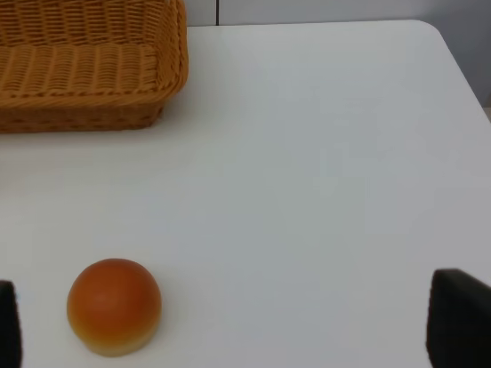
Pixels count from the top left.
Measured across, the peach comes to 66 mm.
